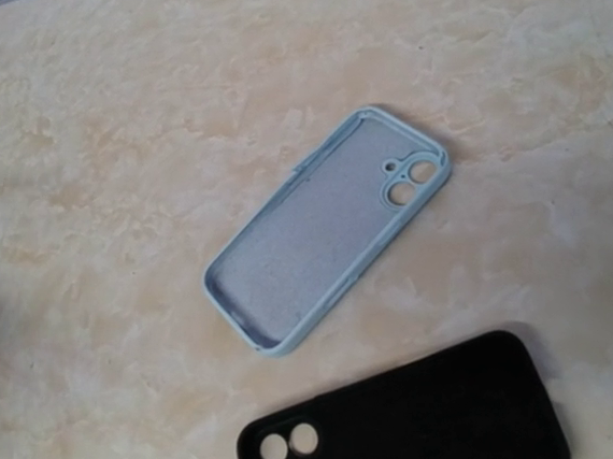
In this photo, of pixel x=381, y=446 and pixel x=10, y=439, the one closer to the camera is pixel x=381, y=446.
Pixel x=400, y=364 appears at a camera distance of 26.6 cm.
The image puts pixel x=573, y=287 at a depth of 24.9 cm.
Of pixel x=450, y=23 and pixel x=95, y=127, the more distant from the viewpoint is pixel x=95, y=127.
